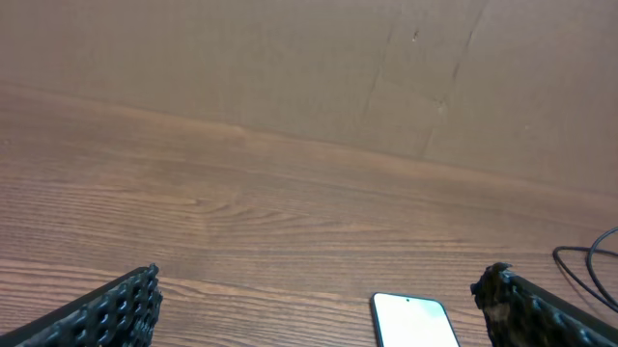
How far away from the viewer does point (536, 192) sit in mm? No need to be exact. Leave out the unit. 649
How far away from the viewer does point (192, 159) sit in mm? No need to be exact. Leave out the unit. 474
How far away from the viewer does point (45, 143) sit in mm? No need to be exact. Leave out the unit. 428
How far away from the viewer does point (513, 151) sit in mm? No need to be exact. Leave out the unit. 672
How far away from the viewer does point (223, 299) sit in mm? No need to be exact. Leave out the unit. 281
How far away from the viewer does point (294, 257) sit in mm? No need to be exact. Leave out the unit. 344
Depth of point (349, 20) from the viewer in mm? No need to be exact. Leave out the unit. 540
What's the spatial distance between point (349, 20) and point (513, 151) in mm? No need to be exact. Leave out the unit. 450
